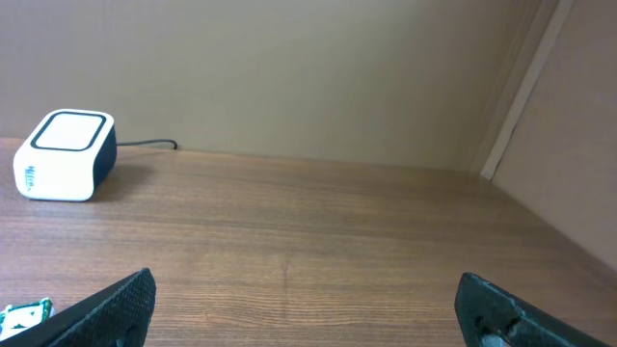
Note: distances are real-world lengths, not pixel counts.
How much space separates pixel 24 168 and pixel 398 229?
0.510 m

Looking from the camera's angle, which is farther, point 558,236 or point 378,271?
point 558,236

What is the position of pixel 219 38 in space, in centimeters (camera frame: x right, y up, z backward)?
(-15.0, 23.3, -54.1)

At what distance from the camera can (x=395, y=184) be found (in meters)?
0.625

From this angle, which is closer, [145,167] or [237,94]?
[145,167]

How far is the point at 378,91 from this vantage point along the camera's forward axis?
62.5cm

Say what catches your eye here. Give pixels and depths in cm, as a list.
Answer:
- pale upright strip [516, 107]: 67.1 cm
- plain beige wall [288, 58]: 57.3 cm

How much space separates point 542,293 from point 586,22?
1.628ft

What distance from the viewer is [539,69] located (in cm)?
63.3

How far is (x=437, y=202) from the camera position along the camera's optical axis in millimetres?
580

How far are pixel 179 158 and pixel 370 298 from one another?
419 mm

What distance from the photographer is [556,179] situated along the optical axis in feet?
1.898

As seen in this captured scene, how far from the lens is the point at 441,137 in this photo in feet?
2.261

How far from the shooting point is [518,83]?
65.8 cm

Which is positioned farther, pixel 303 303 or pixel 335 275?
pixel 335 275

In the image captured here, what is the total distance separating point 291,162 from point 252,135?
96 mm

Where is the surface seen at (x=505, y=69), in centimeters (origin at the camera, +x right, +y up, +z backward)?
(41.4, 21.2, -64.2)

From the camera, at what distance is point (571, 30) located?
58.2cm
